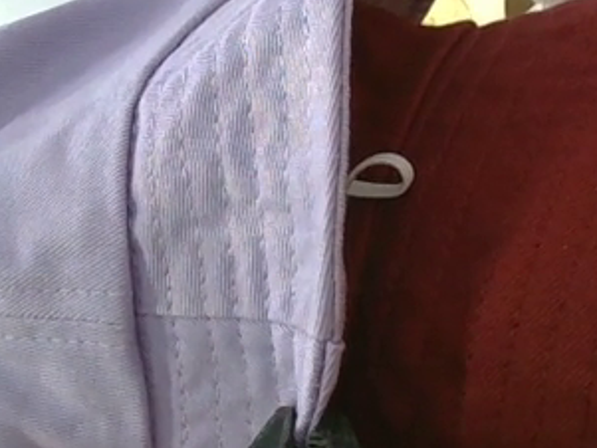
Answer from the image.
camera to the spot at pixel (443, 187) distance pls
A rough figure will do. Tell me briefly.
15 cm.
camera to the spot at pixel (469, 181) distance pls
A rough figure will do. Tell me briefly.
15 cm.
camera to the spot at pixel (550, 290) distance pls
A rough figure will do. Tell me briefly.
13 cm.
camera to the spot at pixel (207, 129) distance pls
A rough figure will do. Tell me briefly.
15 cm.
camera to the spot at pixel (441, 52) distance pls
A rough figure will do. Tell me briefly.
16 cm.
camera to the spot at pixel (286, 181) distance pls
A rough figure will do. Tell me briefly.
14 cm.
From where this photo was taken, how far away is the spot at pixel (231, 217)? A rough figure will do. Tell me briefly.
It's 15 cm away.
